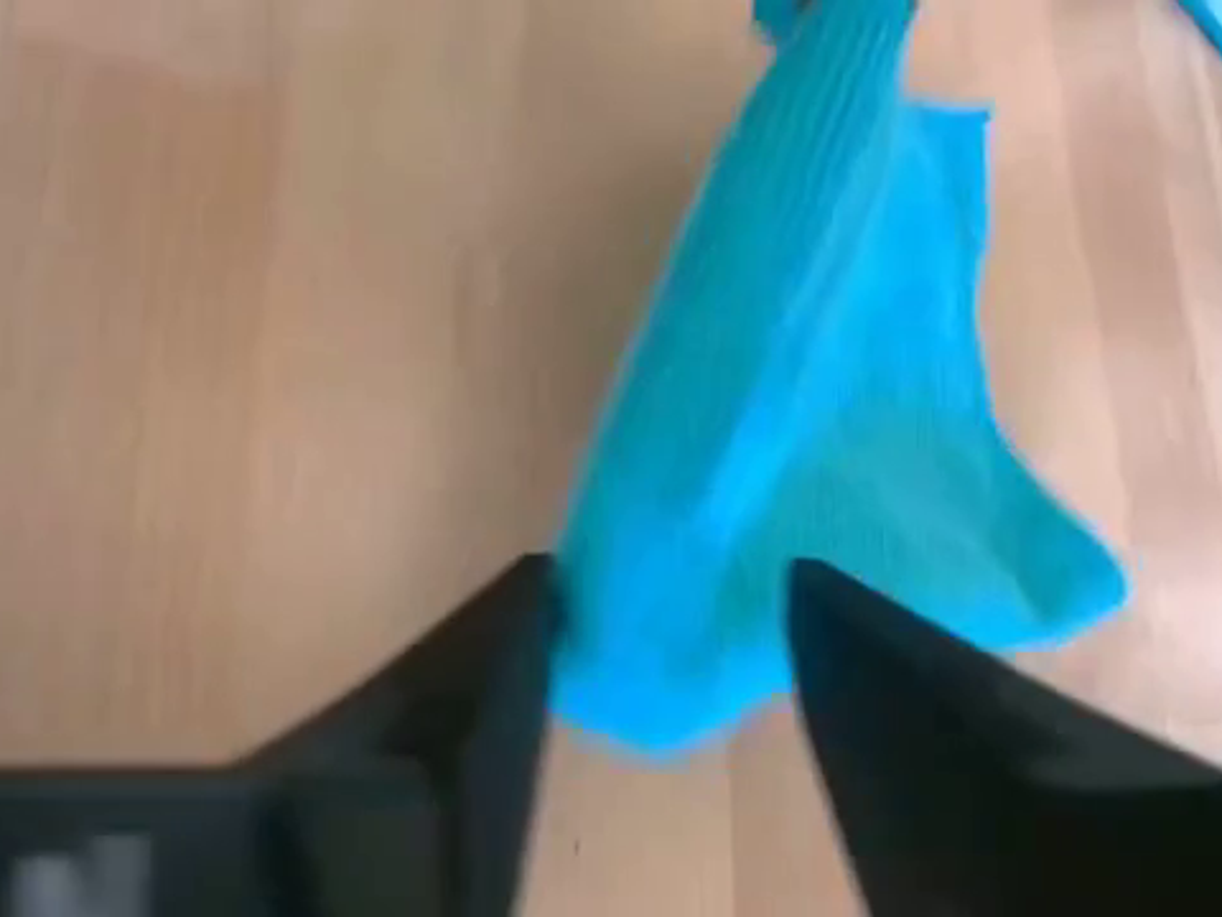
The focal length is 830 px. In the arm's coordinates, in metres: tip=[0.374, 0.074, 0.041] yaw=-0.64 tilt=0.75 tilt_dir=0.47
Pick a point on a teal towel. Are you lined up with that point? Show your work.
Teal towel: at (808, 227)
Going straight down, the gripper lands at: (686, 595)
Error right in the picture ≈ 0.006 m
Error up in the picture ≈ 0.043 m
Picture right, in the arm's axes = (cos(yaw), sin(yaw)) = (cos(-0.64), sin(-0.64)) = (0.802, -0.597)
Picture up, in the arm's axes = (-sin(yaw), cos(yaw)) = (0.597, 0.802)
Move = error right * picture right + error up * picture up = 0.006 * (0.802, -0.597) + 0.043 * (0.597, 0.802) = (0.030, 0.031) m
New position = tip + move = (0.374, 0.074) + (0.030, 0.031) = (0.404, 0.105) m
Distance to move = sqrt(0.030^2 + 0.031^2) = 0.043 m
Lined up (within 0.02 m)? 0.043 >= 0.02, so no
